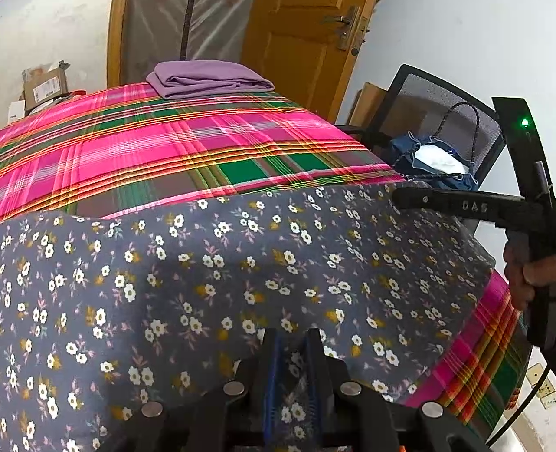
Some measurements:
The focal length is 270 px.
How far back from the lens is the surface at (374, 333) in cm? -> 13.4cm
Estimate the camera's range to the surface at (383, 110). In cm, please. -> 81.4cm
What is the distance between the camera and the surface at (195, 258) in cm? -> 15.1cm
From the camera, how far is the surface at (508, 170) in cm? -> 60.1cm
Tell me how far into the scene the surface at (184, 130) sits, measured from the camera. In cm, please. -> 30.1cm
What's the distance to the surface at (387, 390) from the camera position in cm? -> 10.7cm
